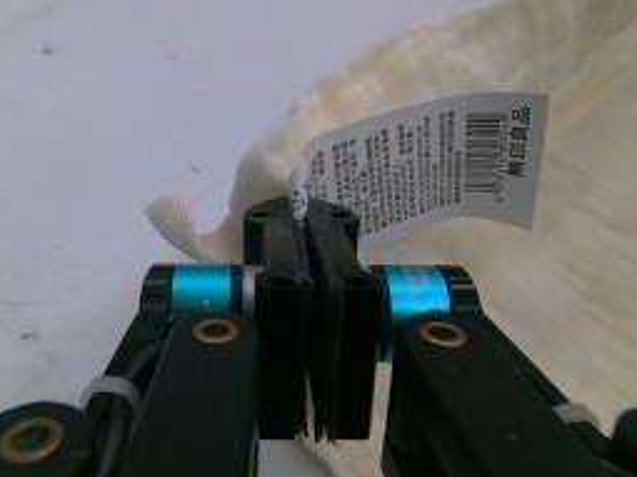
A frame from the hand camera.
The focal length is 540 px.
### What distance is point 268,118 from the camera at? Tell me briefly.
Maybe 22.7 cm.

### How far from point 61,101 is point 475,365? Tell me briefly.
Looks like 20.8 cm.

### In this picture, how far from the camera is point 475,365? Tell me briefly.
Looks like 6.9 cm.

### What's the camera's distance to point 61,101? Answer in a sentence.
I'd say 21.6 cm.

